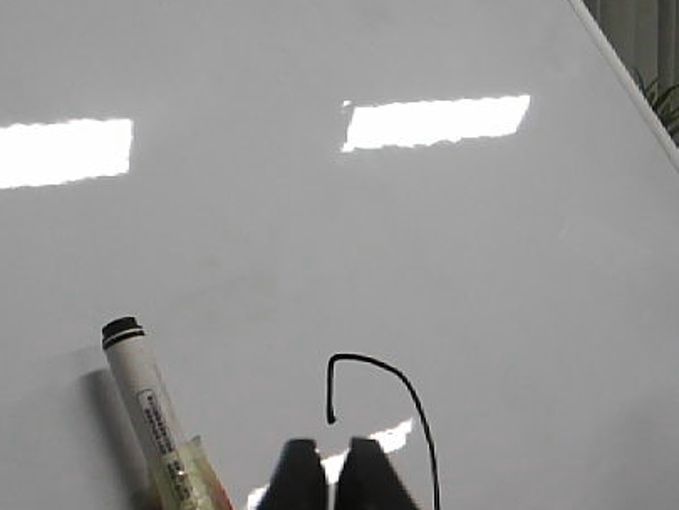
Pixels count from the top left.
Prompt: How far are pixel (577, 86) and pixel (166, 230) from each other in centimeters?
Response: 39.0 centimeters

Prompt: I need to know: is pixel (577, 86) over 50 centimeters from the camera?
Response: yes

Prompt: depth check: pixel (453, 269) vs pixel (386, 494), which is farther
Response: pixel (453, 269)

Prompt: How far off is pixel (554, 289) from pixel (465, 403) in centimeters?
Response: 12.6 centimeters

